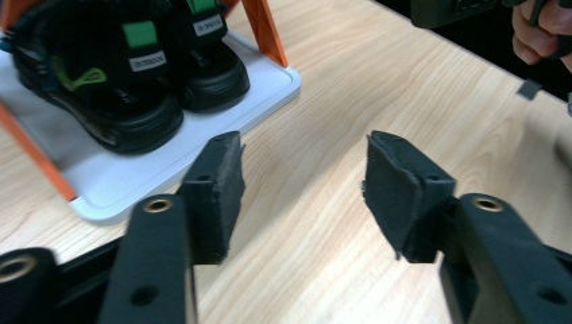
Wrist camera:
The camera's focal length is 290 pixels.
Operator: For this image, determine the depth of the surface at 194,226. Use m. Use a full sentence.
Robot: From the lens, the surface at 194,226 is about 0.079 metres away.
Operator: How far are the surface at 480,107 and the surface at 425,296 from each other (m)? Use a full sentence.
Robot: The vector from the surface at 480,107 to the surface at 425,296 has a length of 0.258 metres.
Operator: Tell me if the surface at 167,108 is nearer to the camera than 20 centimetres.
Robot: Nope
